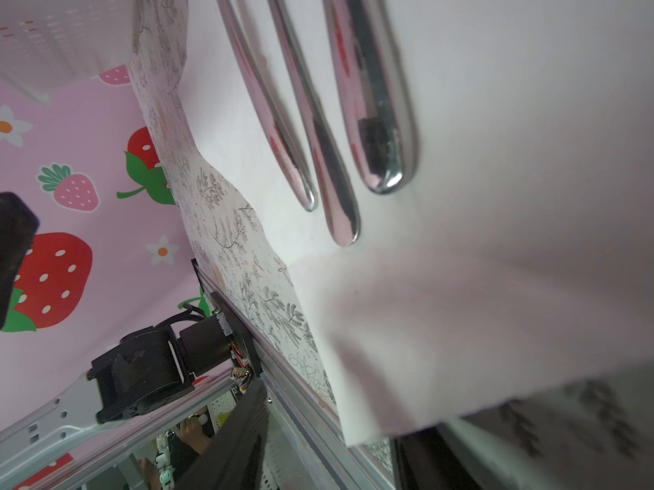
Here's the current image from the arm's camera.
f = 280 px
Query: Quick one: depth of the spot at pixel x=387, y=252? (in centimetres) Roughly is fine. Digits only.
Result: 7
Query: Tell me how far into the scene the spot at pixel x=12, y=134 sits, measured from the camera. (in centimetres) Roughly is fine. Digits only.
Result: 47
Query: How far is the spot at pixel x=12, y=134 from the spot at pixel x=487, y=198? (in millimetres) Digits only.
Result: 734
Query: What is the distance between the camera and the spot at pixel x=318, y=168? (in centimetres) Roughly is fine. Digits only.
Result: 9
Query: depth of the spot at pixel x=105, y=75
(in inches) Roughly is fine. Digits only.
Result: 21
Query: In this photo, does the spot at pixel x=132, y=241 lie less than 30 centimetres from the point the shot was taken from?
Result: no
